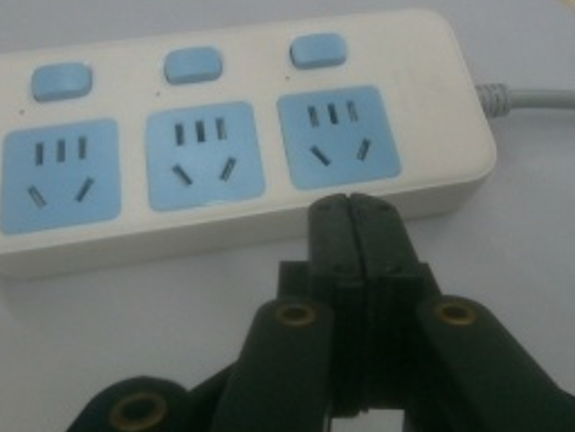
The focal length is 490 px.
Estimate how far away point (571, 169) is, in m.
0.190
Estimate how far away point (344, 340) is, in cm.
7.9
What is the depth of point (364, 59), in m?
0.168
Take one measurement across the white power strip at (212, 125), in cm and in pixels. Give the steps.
Physical size ≈ 7.2 cm
Edges: (200, 34), (229, 243)
Apparent size = √((229 - 200)² + (243 - 34)²) = 211 px
